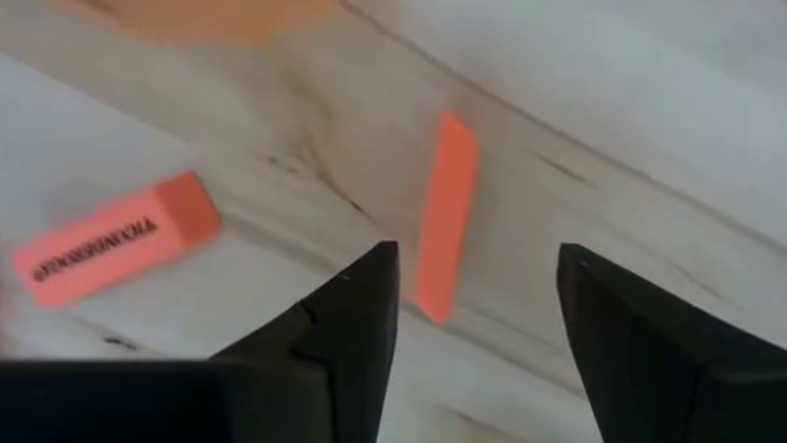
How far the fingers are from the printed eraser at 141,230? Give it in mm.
approx. 102 mm
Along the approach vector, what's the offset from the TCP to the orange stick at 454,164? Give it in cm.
approx. 4.4 cm
